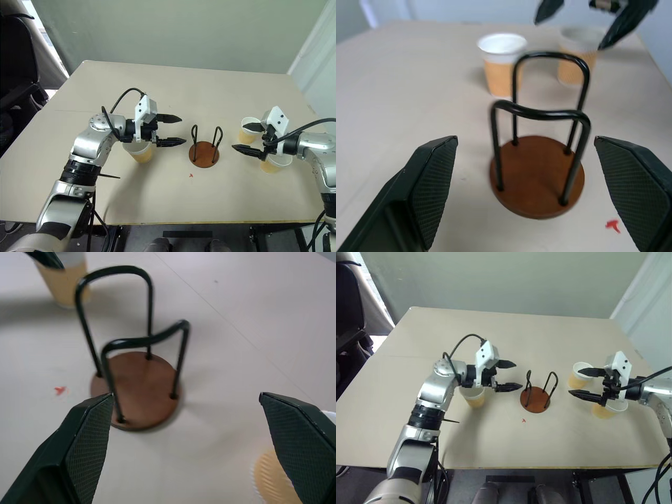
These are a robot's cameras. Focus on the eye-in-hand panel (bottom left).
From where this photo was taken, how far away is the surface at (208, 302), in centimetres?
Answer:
35.7cm
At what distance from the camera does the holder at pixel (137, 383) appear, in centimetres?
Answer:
24.0cm
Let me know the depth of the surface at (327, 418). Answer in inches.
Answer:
2.8in
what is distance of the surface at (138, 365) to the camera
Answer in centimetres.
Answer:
25.5cm
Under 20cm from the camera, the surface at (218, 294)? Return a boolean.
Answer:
False
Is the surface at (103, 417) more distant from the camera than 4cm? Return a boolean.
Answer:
True
